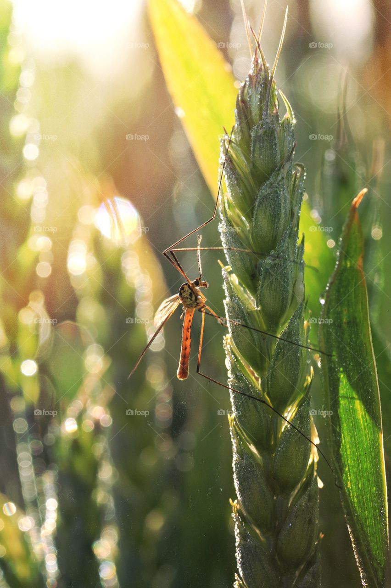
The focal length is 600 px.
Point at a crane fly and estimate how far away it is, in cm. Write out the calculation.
Pixel: (198, 302)
Endpoints: (177, 241), (332, 470)
Size in the image = sqrt((332 - 177)**2 + (470 - 241)**2) = 277 px
Physical size ~ 4.4 cm
Distance = focal length * physical size / size in the image = 600 * 4.4 / 277 = 9.5 cm
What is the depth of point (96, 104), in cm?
11.6
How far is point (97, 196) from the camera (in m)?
0.102
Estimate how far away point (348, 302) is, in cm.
6.6
